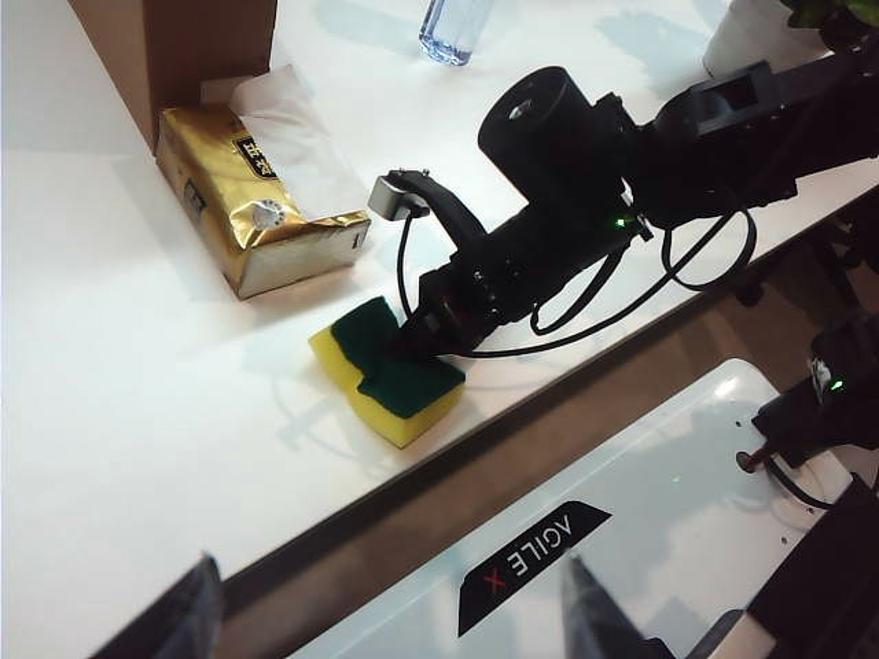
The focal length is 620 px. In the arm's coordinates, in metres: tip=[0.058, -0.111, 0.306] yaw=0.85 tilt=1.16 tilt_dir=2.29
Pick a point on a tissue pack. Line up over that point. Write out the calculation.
Tissue pack: pixel (254, 206)
Where the gripper would land: below the image
Error right in the image ≈ -0.065 m
Error up in the image ≈ 0.291 m
Image right, in the arm's axes = (cos(yaw), sin(yaw)) = (cos(0.85), sin(0.85)) = (0.660, 0.751)
Image up, in the arm's axes = (-sin(yaw), cos(yaw)) = (-0.751, 0.660)
Move = error right * image right + error up * image up = -0.065 * (0.660, 0.751) + 0.291 * (-0.751, 0.660) = (-0.261, 0.143) m
New position = tip + move = (0.058, -0.111) + (-0.261, 0.143) = (-0.203, 0.032) m
Length of the move = sqrt((-0.261)^2 + 0.143^2) = 0.298 m
Already lined up (within 0.02 m)? 0.298 >= 0.02, so no
